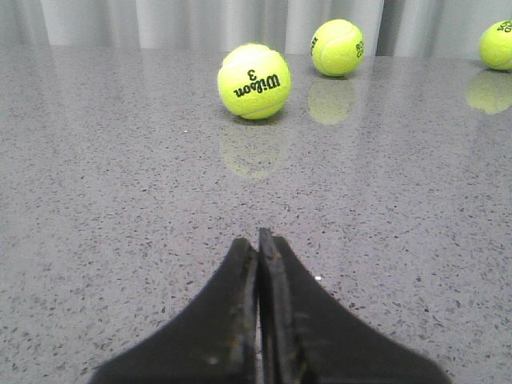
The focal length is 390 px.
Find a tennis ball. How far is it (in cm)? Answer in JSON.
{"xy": [254, 78], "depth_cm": 34.3}
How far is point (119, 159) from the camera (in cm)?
30.3
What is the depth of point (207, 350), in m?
0.06
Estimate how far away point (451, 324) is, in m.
0.17
